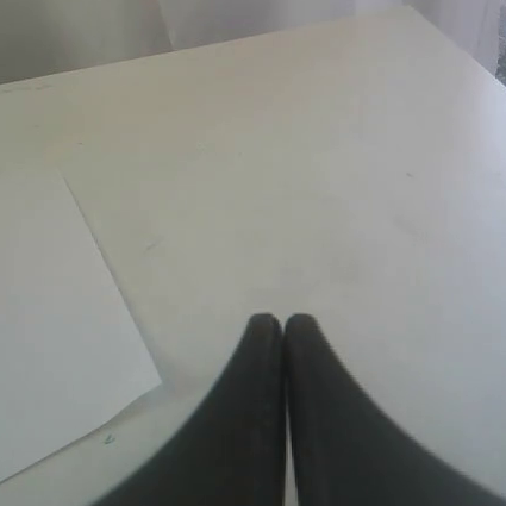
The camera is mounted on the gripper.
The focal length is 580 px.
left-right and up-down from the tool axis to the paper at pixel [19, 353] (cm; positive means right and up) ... -14, -12
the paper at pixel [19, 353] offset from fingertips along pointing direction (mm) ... 186
